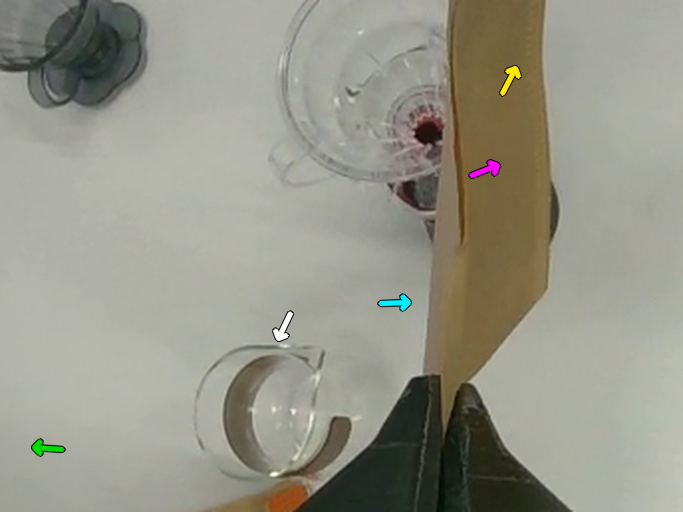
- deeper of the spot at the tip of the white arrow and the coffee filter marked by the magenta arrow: The spot at the tip of the white arrow
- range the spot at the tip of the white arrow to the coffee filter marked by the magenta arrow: 0.440 m
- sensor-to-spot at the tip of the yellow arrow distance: 0.144 m
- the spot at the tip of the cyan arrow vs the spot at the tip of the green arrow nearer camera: The spot at the tip of the cyan arrow
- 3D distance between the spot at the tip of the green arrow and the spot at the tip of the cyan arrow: 0.323 m
